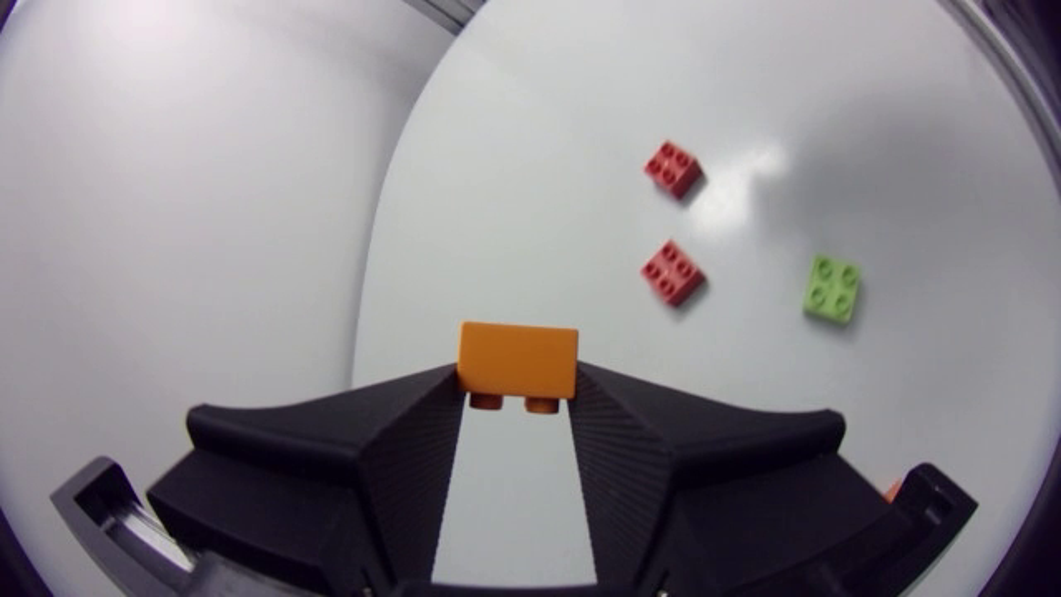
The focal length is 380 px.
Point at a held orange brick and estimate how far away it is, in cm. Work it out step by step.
Pixel: (518, 359)
Edge pixels: (514, 395), (519, 326)
Span in pixels = √((519 - 514)² + (395 - 326)²) = 69 px
True span ≈ 1.9 cm
Depth = focal length × true span / span in pixels = 380 × 1.9 / 69 = 10.5 cm
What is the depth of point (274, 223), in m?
0.534
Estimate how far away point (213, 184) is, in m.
0.454
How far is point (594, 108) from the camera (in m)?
0.347
